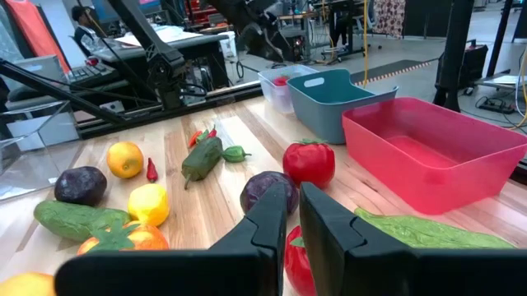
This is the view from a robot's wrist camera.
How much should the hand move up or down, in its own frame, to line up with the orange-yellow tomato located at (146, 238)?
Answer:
down: 10.6cm
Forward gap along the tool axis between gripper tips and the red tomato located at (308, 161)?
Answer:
~20.2cm
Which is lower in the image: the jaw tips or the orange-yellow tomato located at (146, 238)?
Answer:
the orange-yellow tomato located at (146, 238)
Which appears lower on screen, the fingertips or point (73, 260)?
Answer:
point (73, 260)
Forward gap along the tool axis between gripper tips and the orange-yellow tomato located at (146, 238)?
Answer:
~10.3cm
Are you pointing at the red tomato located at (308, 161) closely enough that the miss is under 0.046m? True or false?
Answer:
false
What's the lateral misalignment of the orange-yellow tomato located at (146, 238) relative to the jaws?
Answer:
left: 12.1cm
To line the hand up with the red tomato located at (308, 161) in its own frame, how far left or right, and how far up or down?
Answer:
right: 3.8cm / down: 7.2cm
